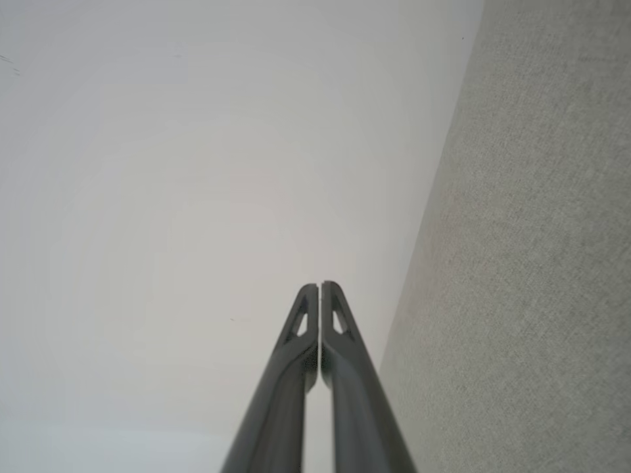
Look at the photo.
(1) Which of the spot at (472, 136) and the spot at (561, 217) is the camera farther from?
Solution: spot at (472, 136)
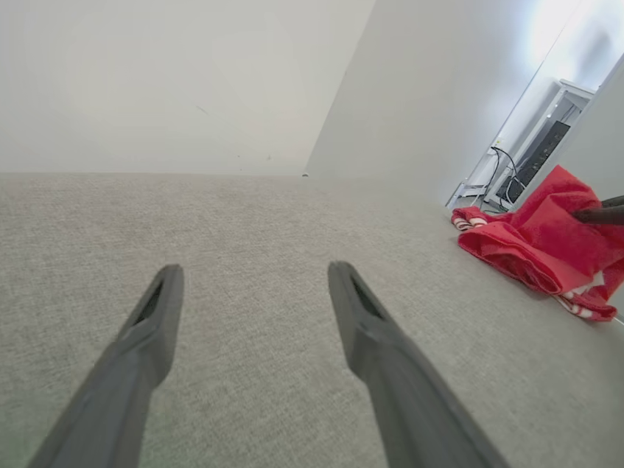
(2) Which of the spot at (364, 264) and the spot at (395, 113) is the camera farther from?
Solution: spot at (395, 113)
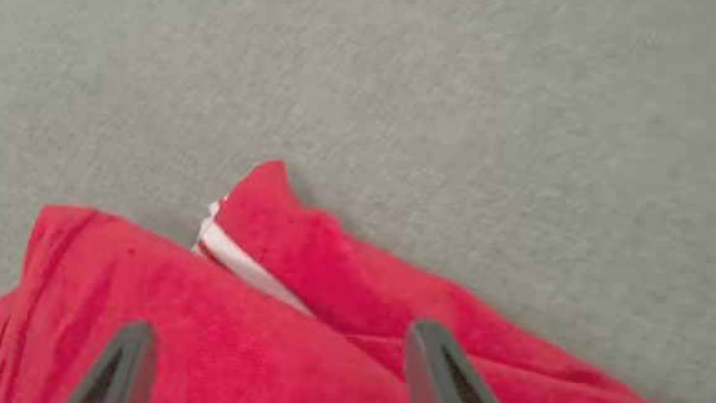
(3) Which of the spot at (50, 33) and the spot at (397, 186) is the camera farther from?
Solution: spot at (50, 33)
